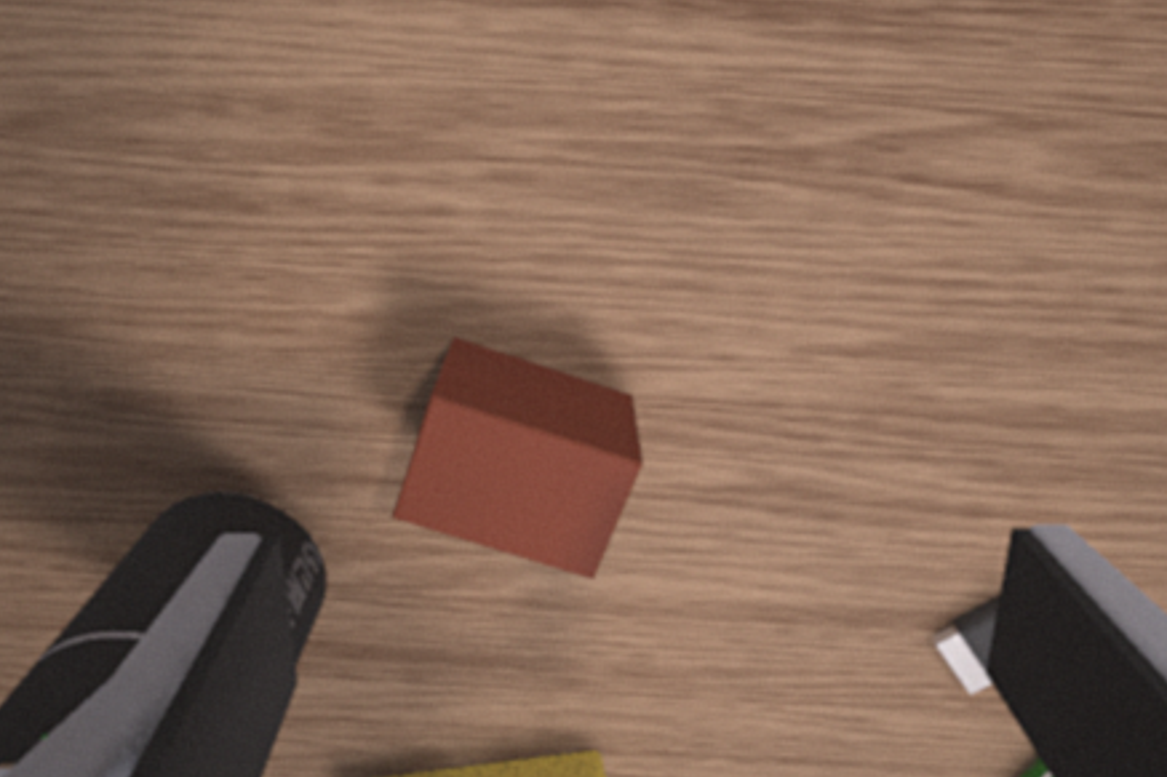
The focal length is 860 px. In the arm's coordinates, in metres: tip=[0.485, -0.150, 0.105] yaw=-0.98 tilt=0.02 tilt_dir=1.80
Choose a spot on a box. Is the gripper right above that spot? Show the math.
Box: at (522, 460)
Spot straight below the gripper: (601, 244)
Offset right in the picture: about -0.023 m
Offset up in the picture: about -0.051 m
Picture right, in the arm's axes = (cos(yaw), sin(yaw)) = (cos(-0.98), sin(-0.98)) = (0.557, -0.830)
Picture up, in the arm's axes = (-sin(yaw), cos(yaw)) = (0.830, 0.557)
Move = offset right * picture right + offset up * picture up = -0.023 * (0.557, -0.830) + (-0.051) * (0.830, 0.557) = (-0.055, -0.009) m
New position = tip + move = (0.485, -0.150) + (-0.055, -0.009) = (0.430, -0.159) m
Length of the move = sqrt((-0.055)^2 + (-0.009)^2) = 0.056 m
Lined up (within 0.02 m)? 0.056 >= 0.02, so no
